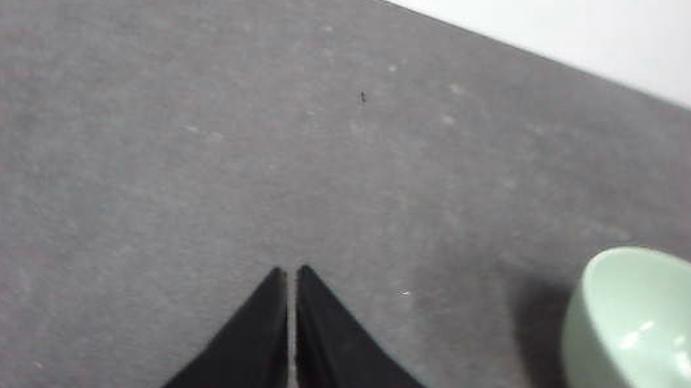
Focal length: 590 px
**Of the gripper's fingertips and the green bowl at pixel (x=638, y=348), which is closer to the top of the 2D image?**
the gripper's fingertips

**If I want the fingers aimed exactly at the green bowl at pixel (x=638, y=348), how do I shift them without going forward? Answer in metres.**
right by 0.178, down by 0.137

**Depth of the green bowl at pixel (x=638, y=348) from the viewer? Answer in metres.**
0.309

